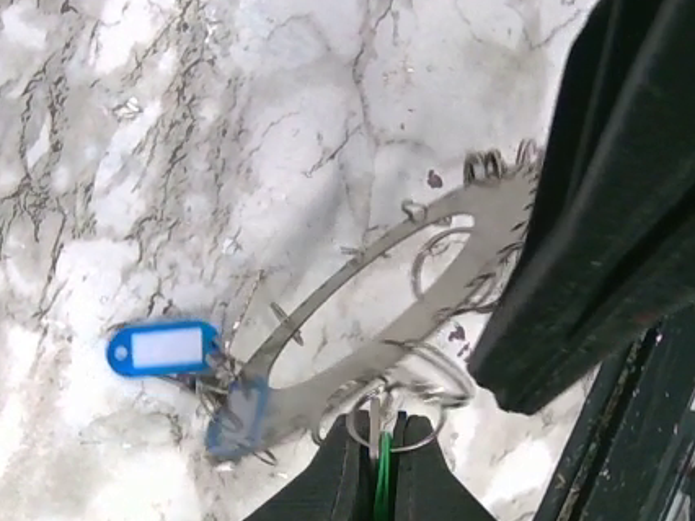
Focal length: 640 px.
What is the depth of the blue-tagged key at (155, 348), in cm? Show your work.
Actual span ≈ 4.5 cm
Opposite edges: (106, 353), (215, 344)
Span in the image = sqrt((215 - 106)^2 + (353 - 344)^2) = 109 px
Distance from the camera = focal length * actual span / span in the image = 640 * 4.5 / 109 = 26.4 cm
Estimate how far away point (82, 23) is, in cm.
25.5
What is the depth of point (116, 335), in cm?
27.2
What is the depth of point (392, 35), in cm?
30.3
